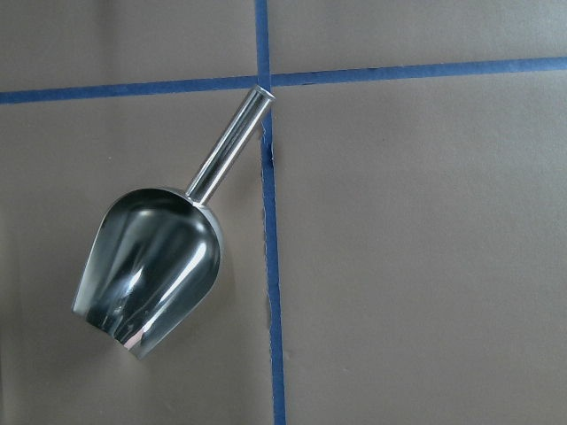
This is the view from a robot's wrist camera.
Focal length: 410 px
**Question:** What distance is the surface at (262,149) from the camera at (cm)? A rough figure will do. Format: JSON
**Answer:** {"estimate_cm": 34}

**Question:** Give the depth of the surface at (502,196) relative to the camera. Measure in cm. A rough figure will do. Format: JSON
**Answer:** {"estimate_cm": 33}

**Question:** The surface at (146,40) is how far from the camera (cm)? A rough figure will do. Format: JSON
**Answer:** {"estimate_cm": 34}

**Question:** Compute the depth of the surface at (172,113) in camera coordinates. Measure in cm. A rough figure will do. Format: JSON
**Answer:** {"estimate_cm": 34}

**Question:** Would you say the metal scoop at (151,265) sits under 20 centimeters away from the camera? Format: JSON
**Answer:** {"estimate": false}

